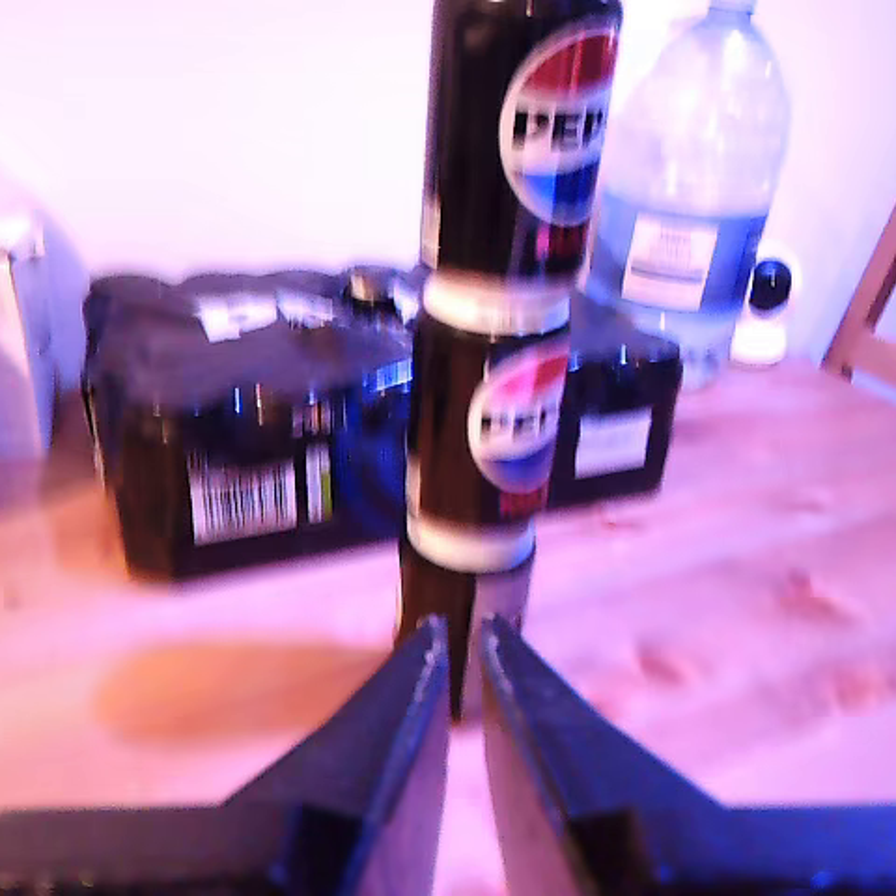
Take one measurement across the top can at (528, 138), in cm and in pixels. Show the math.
Actual size ≈ 6.1 cm
Endpoints: (428, 133), (602, 142)
Apparent size = √((602 − 428)² + (142 − 133)²) = 174 px
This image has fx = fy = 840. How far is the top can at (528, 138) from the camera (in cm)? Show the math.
Distance = focal length × actual size ÷ apparent size = 840 × 6.1 ÷ 174 = 29.4 cm
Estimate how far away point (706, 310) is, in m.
0.78
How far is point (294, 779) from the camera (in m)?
0.09
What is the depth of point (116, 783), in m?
0.38
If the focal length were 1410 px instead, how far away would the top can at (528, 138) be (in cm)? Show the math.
Distance = focal length × actual size ÷ apparent size = 1410 × 6.1 ÷ 174 = 49.4 cm
